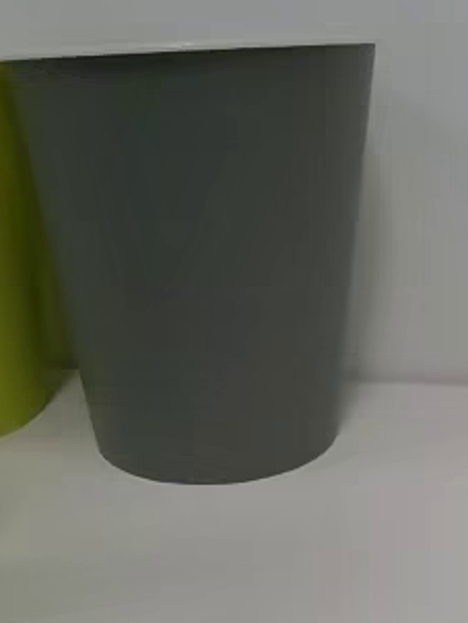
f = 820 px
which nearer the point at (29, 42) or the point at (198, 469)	The point at (198, 469)
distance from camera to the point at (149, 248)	16.1 inches
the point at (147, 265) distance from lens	16.2 inches
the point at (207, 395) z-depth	17.2 inches
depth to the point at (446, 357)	23.0 inches
